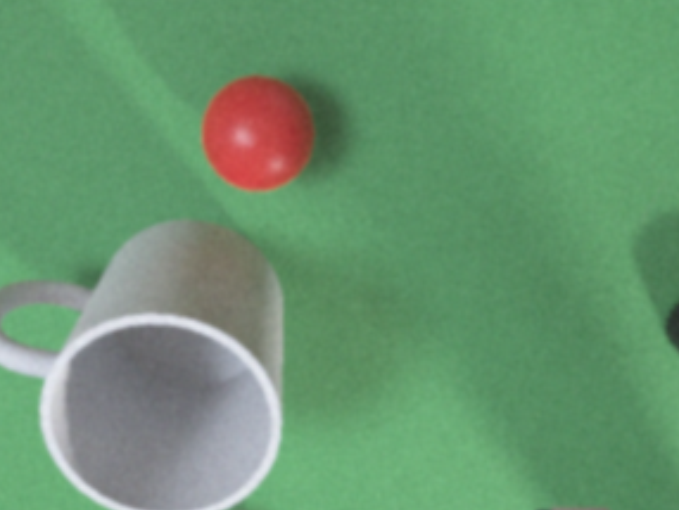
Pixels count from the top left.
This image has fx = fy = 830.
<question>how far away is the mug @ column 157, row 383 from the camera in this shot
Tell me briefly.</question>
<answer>36.7 cm, roughly.</answer>
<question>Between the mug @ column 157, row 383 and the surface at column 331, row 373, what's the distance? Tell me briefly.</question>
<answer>Somewhere around 8.0 cm.</answer>
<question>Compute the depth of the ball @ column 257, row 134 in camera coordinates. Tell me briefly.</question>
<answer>Looks like 29.9 cm.</answer>
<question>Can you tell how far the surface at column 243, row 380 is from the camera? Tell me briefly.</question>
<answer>Close to 36.3 cm.</answer>
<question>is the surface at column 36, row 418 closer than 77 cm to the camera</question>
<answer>yes</answer>
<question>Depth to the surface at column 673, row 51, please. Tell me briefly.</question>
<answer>34.1 cm from the camera.</answer>
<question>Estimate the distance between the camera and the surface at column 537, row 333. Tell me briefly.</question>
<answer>Estimated at 37.9 cm.</answer>
